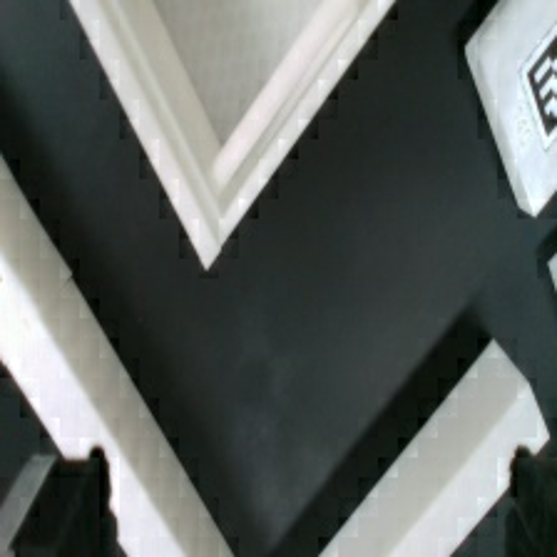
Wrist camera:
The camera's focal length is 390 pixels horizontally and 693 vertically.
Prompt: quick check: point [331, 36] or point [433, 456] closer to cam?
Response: Point [331, 36].

